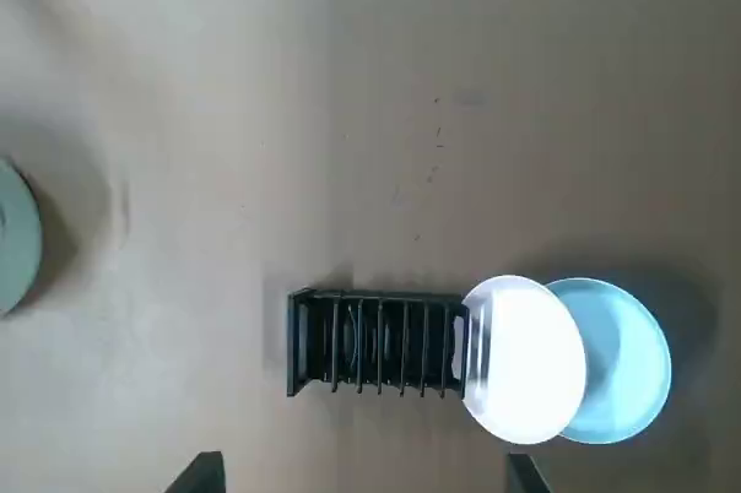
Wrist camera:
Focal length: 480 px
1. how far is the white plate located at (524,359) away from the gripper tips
about 419 millimeters
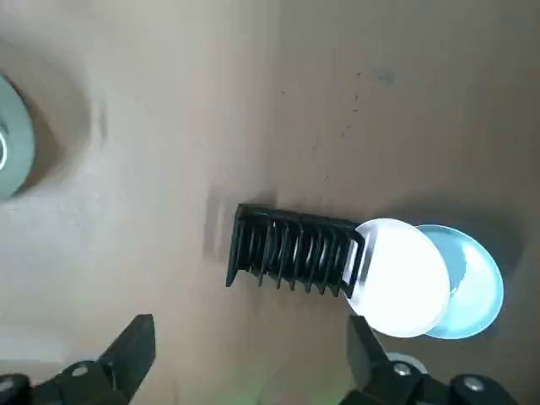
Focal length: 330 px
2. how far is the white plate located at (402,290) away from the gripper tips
about 434 millimeters
